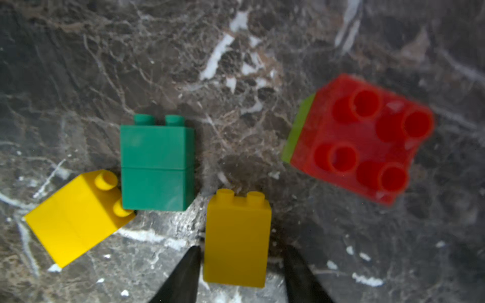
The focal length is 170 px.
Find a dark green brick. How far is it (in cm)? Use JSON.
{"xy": [157, 165], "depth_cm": 8.1}
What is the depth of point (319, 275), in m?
0.100
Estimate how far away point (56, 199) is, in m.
0.085
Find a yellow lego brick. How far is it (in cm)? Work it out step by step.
Position in the image: (237, 235)
Endpoints: (205, 235), (269, 240)
Size in pixels = √((269 - 205)² + (240 - 235)²) = 64 px
Real size ≈ 3.1 cm
Distance from the camera = focal length · real size / size in pixels = 170 · 3.1 / 64 = 8.2 cm
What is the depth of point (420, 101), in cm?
9.0
